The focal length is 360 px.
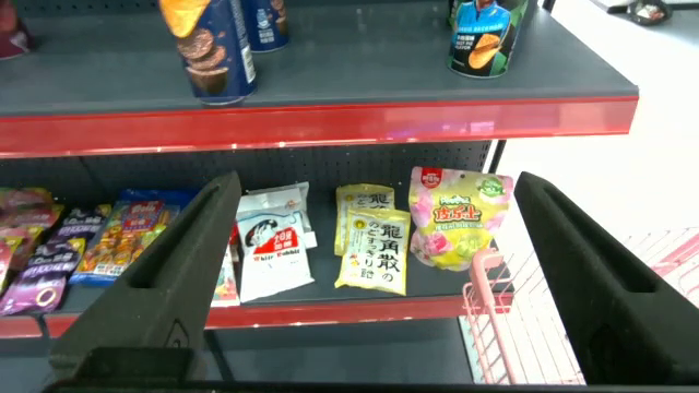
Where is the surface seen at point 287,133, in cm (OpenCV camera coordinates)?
(-6.0, -6.3, 36.7)

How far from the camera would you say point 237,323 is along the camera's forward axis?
2.271 ft

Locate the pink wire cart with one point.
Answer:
[524,326]

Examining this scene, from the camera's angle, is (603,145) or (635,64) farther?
(635,64)

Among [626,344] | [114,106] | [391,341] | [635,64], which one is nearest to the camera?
[626,344]

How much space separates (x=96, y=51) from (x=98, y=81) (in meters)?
0.097

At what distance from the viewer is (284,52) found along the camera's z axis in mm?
443

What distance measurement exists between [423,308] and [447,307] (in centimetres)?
4.7

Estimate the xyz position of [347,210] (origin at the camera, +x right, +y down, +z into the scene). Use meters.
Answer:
(0.001, 0.031, 0.786)

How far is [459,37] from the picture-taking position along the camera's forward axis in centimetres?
38.3

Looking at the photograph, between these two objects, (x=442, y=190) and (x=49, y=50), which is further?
(x=442, y=190)

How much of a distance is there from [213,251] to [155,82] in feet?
1.205

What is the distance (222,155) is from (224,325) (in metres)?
0.353

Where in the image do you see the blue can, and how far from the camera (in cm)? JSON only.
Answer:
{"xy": [213, 49], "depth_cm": 32.0}

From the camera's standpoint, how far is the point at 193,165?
800mm

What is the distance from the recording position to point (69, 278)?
28.02 inches

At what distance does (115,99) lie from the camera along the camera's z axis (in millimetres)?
370

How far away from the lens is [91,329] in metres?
0.067

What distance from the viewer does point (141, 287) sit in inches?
3.13
